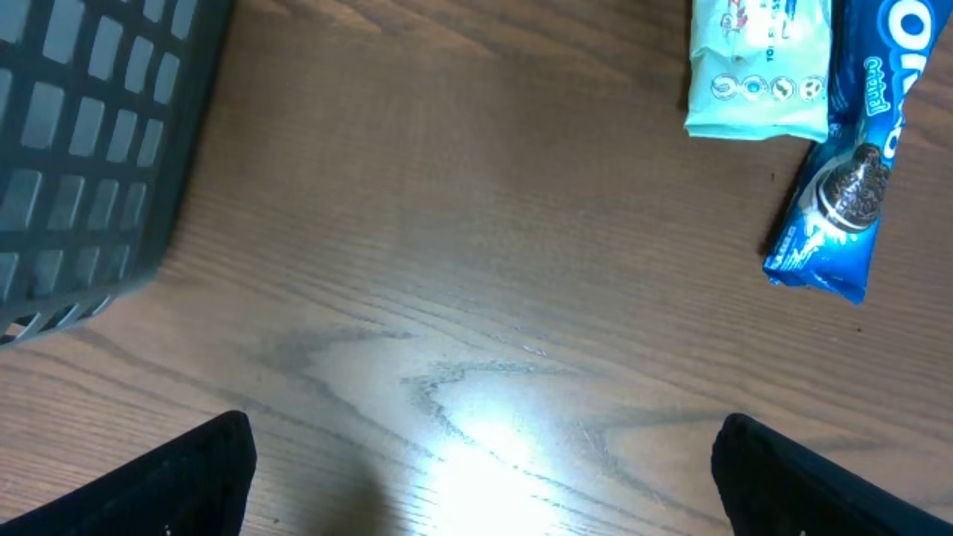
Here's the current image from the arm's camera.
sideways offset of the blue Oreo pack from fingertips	0.21 m right.
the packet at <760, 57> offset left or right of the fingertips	0.15 m right.
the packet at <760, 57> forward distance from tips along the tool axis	0.21 m.
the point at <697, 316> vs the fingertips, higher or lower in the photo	Higher.
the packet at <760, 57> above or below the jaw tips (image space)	Above.
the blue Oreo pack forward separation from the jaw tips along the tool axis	0.20 m.
